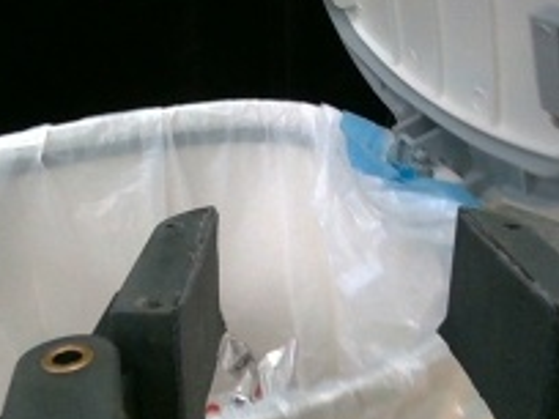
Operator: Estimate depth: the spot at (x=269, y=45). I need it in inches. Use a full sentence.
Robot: The distance between the lens and the spot at (x=269, y=45) is 68.6 in.
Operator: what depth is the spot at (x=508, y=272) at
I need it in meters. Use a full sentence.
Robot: The z-distance from the camera to the spot at (x=508, y=272) is 0.082 m.
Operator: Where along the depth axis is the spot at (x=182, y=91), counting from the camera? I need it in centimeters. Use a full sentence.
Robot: The estimated depth of the spot at (x=182, y=91) from the camera is 161.3 cm.
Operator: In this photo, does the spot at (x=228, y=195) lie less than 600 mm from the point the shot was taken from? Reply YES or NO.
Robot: YES
